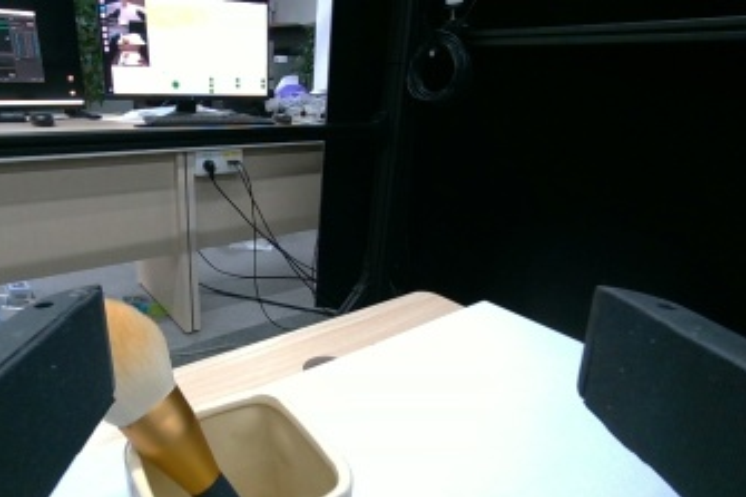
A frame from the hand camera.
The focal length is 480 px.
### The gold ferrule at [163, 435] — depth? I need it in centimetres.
I'd estimate 20.4 centimetres.

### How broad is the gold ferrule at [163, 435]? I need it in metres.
0.023 metres, roughly.

